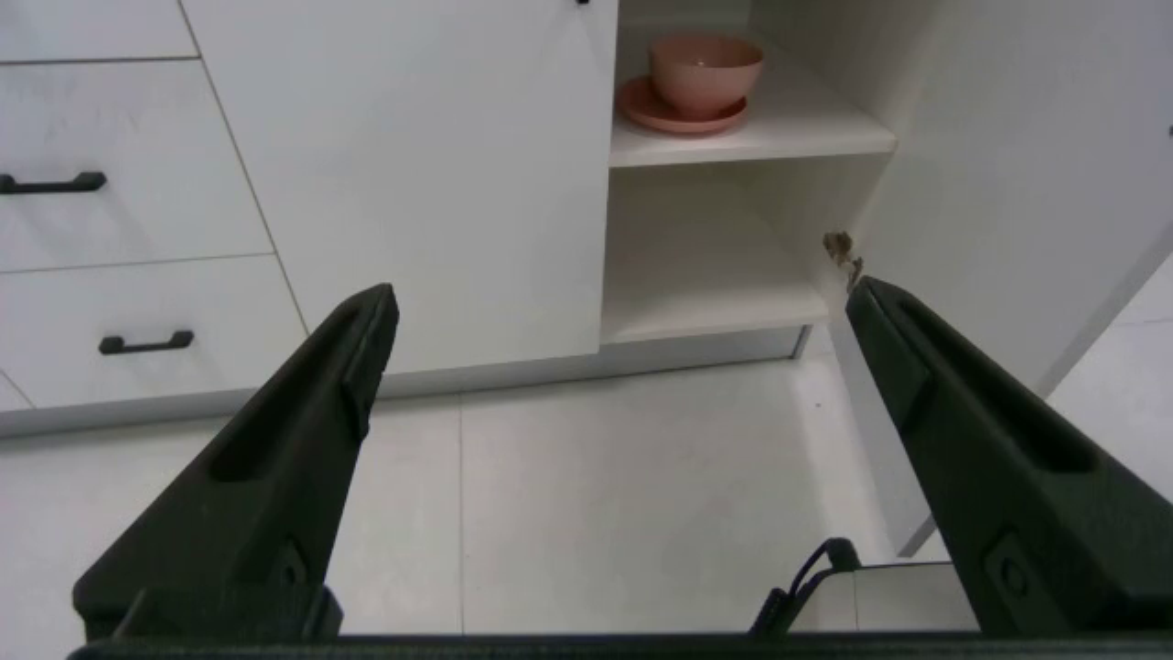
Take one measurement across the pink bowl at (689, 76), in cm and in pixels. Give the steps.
Actual size ≈ 12.7 cm
Opposite edges: (651, 76), (757, 76)
Size in pixels = 757 - 651 = 106 px
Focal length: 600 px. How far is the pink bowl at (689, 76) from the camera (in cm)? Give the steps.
Distance = focal length · actual size / size in pixels = 600 · 12.7 / 106 = 71.9 cm
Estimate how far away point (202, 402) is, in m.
0.85
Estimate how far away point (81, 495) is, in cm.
78.4
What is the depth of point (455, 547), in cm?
75.0
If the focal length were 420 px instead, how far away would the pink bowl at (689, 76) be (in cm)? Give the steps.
Distance = focal length · actual size / size in pixels = 420 · 12.7 / 106 = 50.3 cm
